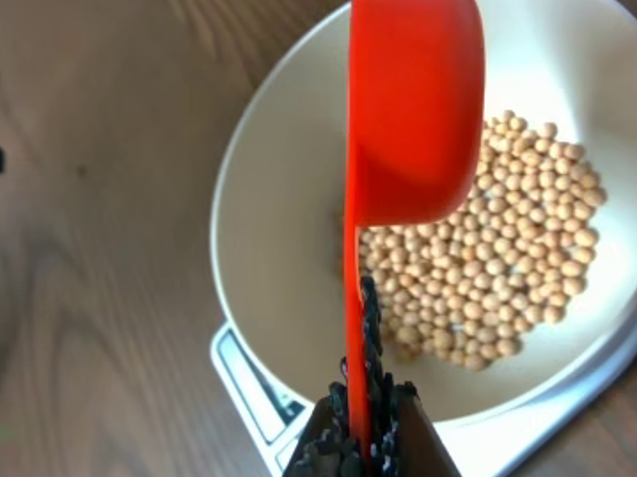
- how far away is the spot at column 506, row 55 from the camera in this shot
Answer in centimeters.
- 22.7 cm or so.
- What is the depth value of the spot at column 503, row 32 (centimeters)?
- I'd say 21.8 cm.
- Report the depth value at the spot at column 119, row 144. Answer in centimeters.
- Approximately 46.5 cm.
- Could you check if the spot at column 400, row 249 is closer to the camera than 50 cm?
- Yes
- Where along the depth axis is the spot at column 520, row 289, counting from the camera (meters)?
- Maybe 0.218 m.
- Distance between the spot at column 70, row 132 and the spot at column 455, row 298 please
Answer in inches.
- Around 16.1 in.
